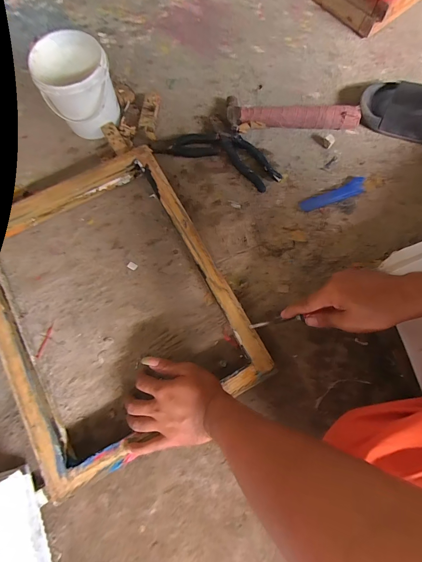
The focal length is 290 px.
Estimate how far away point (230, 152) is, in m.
0.56
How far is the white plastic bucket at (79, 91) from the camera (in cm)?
52.9
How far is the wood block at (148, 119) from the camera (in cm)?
58.3
